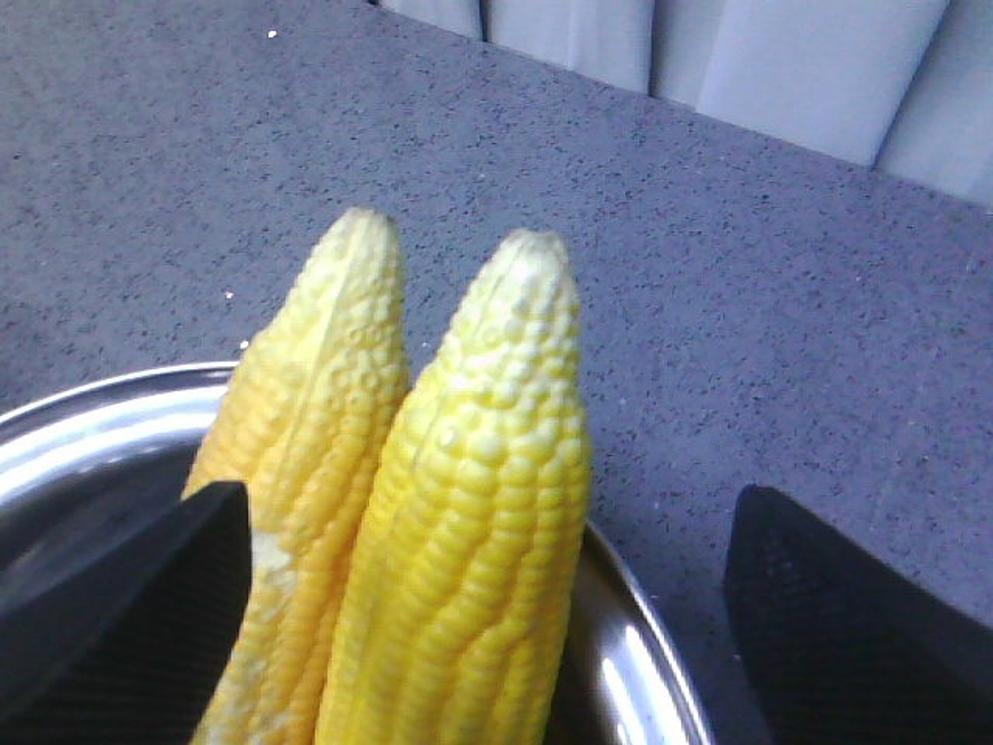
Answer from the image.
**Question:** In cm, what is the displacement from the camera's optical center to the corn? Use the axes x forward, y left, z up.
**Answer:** (14.5, 1.0, -5.6)

